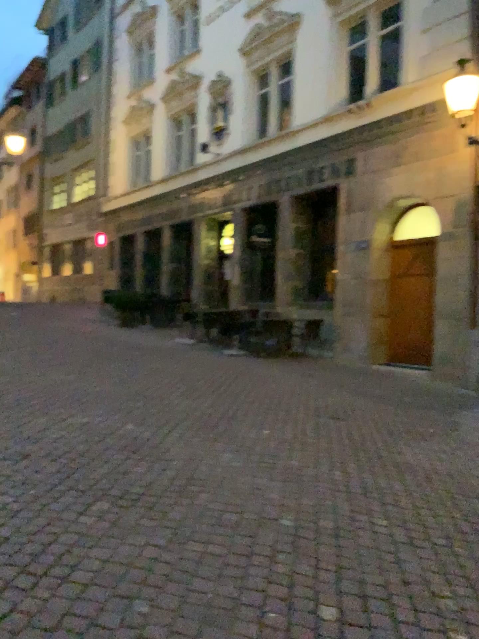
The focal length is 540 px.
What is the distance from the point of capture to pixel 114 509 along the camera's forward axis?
3.04 metres

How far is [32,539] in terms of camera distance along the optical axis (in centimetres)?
263

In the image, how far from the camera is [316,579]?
2547 mm

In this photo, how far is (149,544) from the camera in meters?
2.69

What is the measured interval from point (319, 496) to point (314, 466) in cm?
60

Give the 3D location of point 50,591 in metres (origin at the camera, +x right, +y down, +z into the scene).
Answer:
(-0.79, 1.17, 2.24)

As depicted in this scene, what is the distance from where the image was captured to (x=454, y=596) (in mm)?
2516

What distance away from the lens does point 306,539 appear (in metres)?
2.93

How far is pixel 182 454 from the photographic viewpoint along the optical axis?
412cm

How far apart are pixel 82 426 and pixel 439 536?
9.47 ft

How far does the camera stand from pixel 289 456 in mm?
4328

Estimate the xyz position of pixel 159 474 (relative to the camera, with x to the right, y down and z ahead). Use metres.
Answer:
(-0.54, 1.10, 3.65)

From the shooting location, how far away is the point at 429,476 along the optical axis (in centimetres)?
416

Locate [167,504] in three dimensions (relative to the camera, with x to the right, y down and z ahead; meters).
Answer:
(-0.42, 1.14, 3.18)

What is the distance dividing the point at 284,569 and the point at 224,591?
14.6 inches
